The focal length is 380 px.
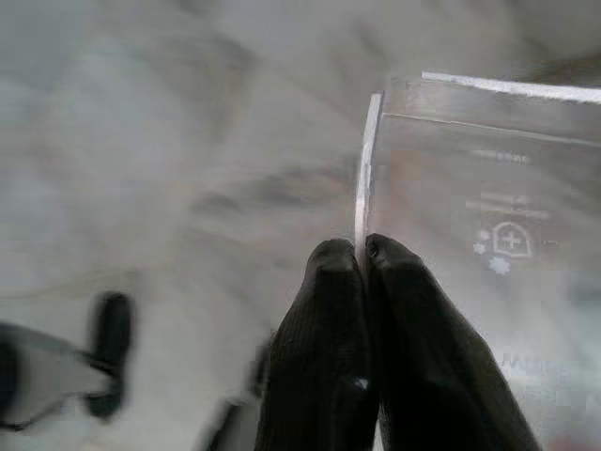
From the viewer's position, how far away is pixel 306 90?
31.64 inches

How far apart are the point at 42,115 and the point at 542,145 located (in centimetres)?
91.6

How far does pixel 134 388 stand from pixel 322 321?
0.714 metres

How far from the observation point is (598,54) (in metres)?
0.856

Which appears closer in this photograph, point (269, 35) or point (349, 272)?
point (349, 272)

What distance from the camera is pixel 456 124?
0.130 meters

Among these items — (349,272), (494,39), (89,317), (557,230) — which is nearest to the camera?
(349,272)

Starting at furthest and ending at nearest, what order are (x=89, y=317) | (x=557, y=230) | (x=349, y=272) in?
(x=89, y=317) > (x=557, y=230) > (x=349, y=272)

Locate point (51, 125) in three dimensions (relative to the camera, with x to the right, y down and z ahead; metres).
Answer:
(-0.507, -0.197, 0.781)

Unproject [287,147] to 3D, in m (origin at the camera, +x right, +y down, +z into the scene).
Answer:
(-0.022, -0.151, 0.784)

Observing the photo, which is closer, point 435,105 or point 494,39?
point 435,105

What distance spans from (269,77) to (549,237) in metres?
0.764

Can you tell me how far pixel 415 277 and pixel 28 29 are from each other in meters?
1.039

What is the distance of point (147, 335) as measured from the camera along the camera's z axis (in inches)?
26.60

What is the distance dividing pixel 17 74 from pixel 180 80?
1.115ft

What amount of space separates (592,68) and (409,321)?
108.2cm

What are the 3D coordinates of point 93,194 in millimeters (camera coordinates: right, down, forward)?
(-406, -53, 754)

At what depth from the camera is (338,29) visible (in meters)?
0.826

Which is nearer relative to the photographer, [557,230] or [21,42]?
[557,230]

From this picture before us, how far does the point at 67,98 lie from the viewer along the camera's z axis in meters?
0.791

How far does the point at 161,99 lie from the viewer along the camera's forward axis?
79.2 cm

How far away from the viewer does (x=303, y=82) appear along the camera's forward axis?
31.74 inches

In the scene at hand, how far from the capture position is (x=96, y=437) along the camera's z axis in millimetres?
631
